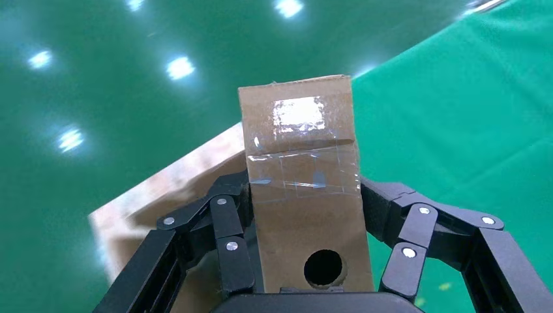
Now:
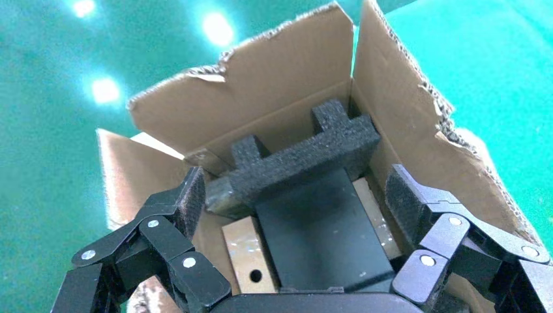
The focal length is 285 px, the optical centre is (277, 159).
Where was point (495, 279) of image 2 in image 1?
on the gripper
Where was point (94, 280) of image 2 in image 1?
on the gripper
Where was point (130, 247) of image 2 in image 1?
on the gripper
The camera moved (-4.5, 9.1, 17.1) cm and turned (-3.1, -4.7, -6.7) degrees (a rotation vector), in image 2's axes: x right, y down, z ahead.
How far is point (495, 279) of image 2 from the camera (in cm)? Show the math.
Same point in image 1: it moves with the camera, so can't triangulate
Depth by eye ≈ 9.7 cm
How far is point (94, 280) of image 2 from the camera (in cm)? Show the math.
Same point in image 1: it moves with the camera, so can't triangulate
Depth by eye ≈ 8.1 cm
